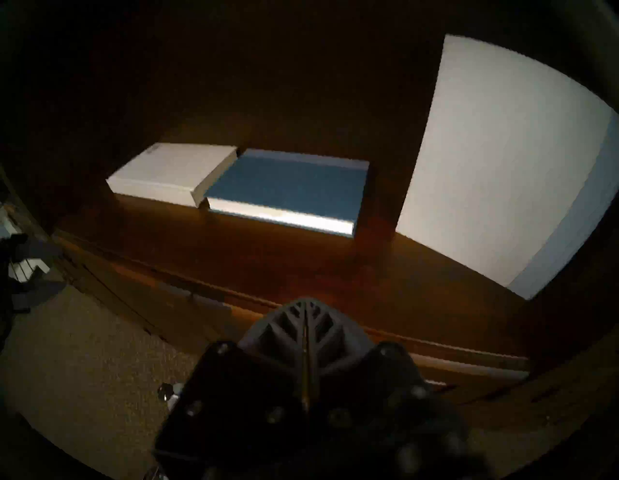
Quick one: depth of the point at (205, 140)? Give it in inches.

18.9

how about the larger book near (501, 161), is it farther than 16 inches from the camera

no

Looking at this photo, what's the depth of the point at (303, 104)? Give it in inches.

14.6

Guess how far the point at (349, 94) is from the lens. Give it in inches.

13.3

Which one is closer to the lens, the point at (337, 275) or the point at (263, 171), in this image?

point at (337, 275)

